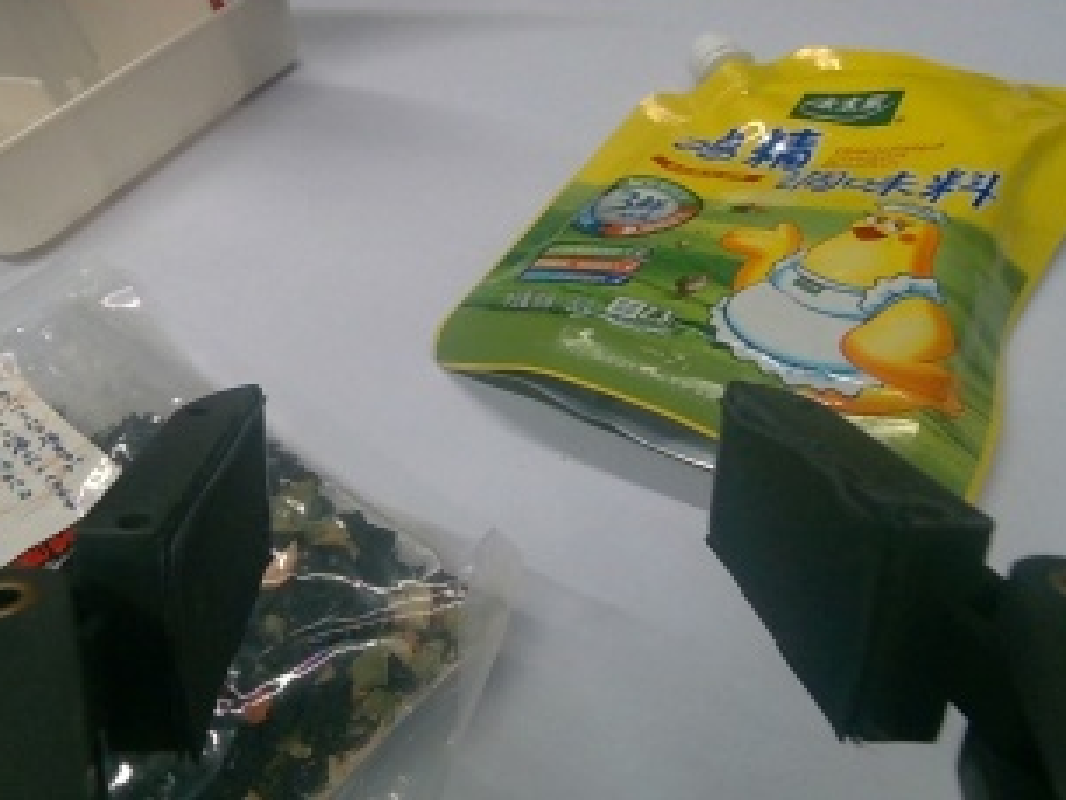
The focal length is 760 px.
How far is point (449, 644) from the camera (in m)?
0.162
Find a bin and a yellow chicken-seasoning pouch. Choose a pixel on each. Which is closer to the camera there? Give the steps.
Bin: pixel (22, 103), depth ≈ 36.4 cm
Yellow chicken-seasoning pouch: pixel (809, 225), depth ≈ 21.6 cm
Depths: 21.6 < 36.4
Answer: yellow chicken-seasoning pouch
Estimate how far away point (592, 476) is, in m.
0.201
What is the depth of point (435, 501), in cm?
20.7
